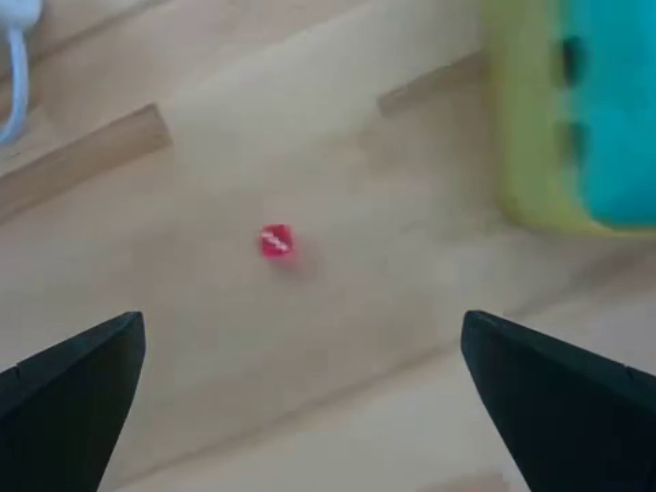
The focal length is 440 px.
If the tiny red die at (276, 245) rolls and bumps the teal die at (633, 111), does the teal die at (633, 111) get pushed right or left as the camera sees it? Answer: right
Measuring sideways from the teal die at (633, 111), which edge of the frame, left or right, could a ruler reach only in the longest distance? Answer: left
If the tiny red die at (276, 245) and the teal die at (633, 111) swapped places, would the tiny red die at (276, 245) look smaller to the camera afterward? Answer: no
